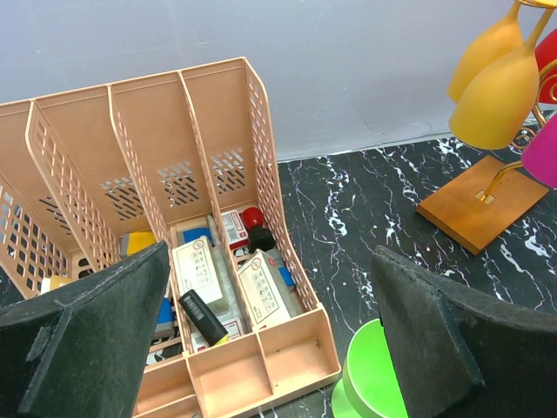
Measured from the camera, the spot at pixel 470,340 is 7.3 cm away.
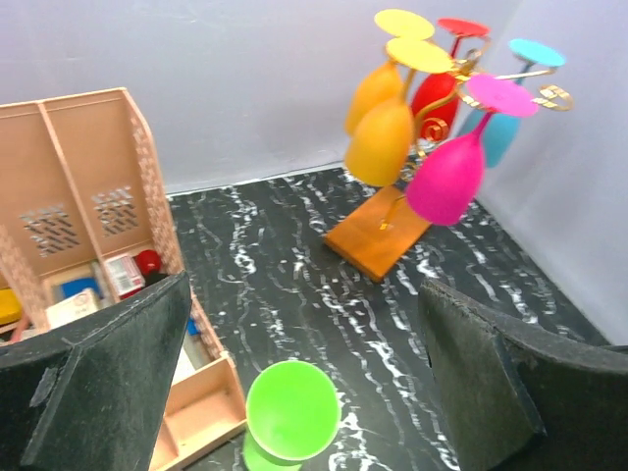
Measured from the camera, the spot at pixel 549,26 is 68.9 cm away.
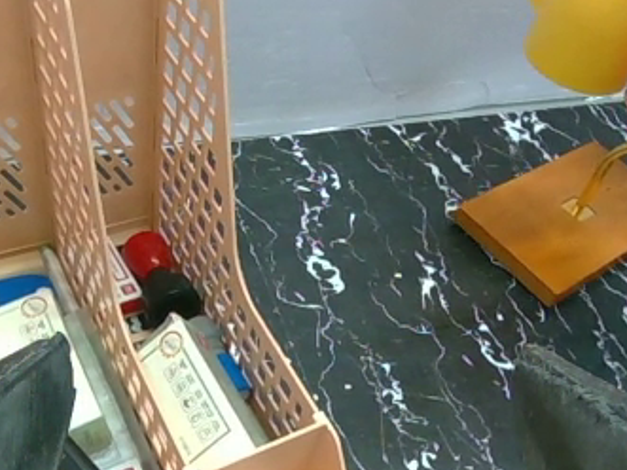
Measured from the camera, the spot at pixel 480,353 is 58.7 cm away.
